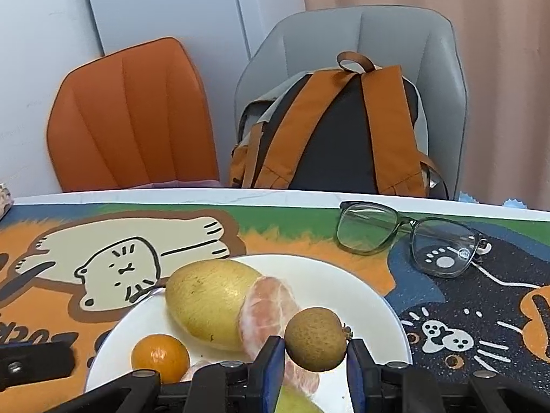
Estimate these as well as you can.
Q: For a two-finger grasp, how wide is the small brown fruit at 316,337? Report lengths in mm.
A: 22 mm
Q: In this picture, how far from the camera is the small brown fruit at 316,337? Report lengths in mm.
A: 131 mm
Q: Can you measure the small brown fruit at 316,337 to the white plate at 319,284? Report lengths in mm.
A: 147 mm
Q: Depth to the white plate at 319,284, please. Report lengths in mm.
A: 277 mm
